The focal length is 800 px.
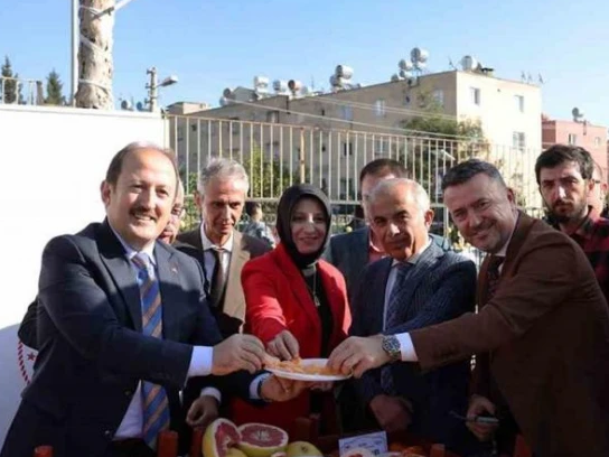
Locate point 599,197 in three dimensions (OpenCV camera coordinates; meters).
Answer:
(1.60, -0.17, 4.27)

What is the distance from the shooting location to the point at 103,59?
721 centimetres

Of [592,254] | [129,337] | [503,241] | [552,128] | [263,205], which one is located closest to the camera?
[129,337]

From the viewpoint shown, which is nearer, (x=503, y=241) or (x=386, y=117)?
(x=503, y=241)

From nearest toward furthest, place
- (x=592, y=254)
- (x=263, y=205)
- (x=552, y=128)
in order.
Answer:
(x=592, y=254), (x=263, y=205), (x=552, y=128)

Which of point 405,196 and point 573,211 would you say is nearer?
point 405,196

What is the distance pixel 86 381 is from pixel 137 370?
0.27 m

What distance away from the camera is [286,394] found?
2856mm

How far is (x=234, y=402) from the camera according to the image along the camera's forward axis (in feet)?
10.8

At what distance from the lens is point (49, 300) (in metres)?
2.52

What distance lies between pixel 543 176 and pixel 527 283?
1.53 metres

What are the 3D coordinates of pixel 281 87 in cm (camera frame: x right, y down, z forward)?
(-131, -823, 4750)

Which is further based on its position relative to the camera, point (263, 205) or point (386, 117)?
point (386, 117)

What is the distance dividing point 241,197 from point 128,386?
6.22 ft

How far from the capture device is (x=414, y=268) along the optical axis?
10.4 ft

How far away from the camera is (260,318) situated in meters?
3.27

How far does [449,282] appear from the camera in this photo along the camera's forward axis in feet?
10.4

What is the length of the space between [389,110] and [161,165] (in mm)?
44817

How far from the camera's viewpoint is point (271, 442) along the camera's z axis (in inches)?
104

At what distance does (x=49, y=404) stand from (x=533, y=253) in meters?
1.68

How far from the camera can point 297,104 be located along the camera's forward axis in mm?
48583

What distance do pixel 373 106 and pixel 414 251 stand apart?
45494mm

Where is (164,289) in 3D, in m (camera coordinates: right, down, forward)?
(-0.48, 0.21, 2.76)
